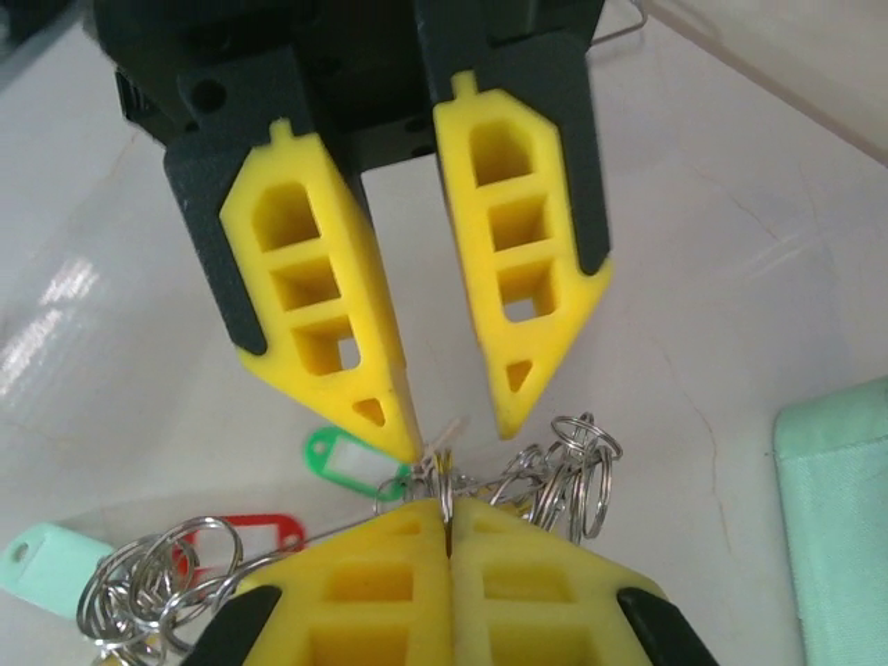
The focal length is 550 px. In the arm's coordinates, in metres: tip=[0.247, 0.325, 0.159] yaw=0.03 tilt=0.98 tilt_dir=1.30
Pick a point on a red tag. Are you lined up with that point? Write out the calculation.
Red tag: pixel (265, 533)
Where the gripper would land, going straight down: (298, 562)
Offset right in the image: about -0.014 m
Offset up in the image: about 0.010 m
Image right, in the arm's axes = (cos(yaw), sin(yaw)) = (cos(0.03), sin(0.03)) = (1.000, 0.030)
Image up, in the arm's axes = (-sin(yaw), cos(yaw)) = (-0.030, 1.000)
Move = offset right * image right + offset up * image up = -0.014 * (1.000, 0.030) + 0.010 * (-0.030, 1.000) = (-0.014, 0.010) m
Goal = tip + move = (0.247, 0.325) + (-0.014, 0.010) = (0.233, 0.335) m
Length of the move = sqrt((-0.014)^2 + 0.010^2) = 0.017 m
Lined up (within 0.02 m)? 0.017 < 0.02, so yes
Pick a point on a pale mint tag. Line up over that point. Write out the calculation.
Pale mint tag: pixel (40, 557)
Where the gripper would land, going straight down: (298, 562)
Offset right in the image: about -0.087 m
Offset up in the image: about 0.000 m
Image right, in the arm's axes = (cos(yaw), sin(yaw)) = (cos(0.03), sin(0.03)) = (1.000, 0.030)
Image up, in the arm's axes = (-sin(yaw), cos(yaw)) = (-0.030, 1.000)
Move = offset right * image right + offset up * image up = -0.087 * (1.000, 0.030) + 0.000 * (-0.030, 1.000) = (-0.087, -0.003) m
Goal = tip + move = (0.247, 0.325) + (-0.087, -0.003) = (0.160, 0.322) m
Length of the move = sqrt((-0.087)^2 + (-0.003)^2) = 0.087 m
Lined up before the move (within 0.02 m)? 0.087 >= 0.02, so no
